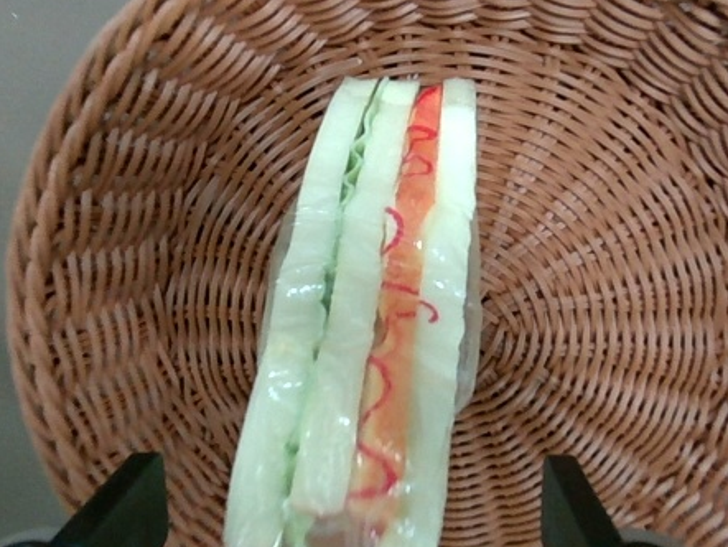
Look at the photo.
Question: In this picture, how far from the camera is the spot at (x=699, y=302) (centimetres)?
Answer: Approximately 22.9 cm.

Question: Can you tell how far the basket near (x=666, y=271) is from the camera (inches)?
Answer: Around 9.0 in.

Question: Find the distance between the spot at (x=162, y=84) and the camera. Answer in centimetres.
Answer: The depth is 21.0 cm.

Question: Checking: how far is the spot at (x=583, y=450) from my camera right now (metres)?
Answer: I'd say 0.251 m.

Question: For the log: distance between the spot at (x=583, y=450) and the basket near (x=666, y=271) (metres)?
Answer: Close to 0.079 m.

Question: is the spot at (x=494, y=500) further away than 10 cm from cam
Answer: Yep.

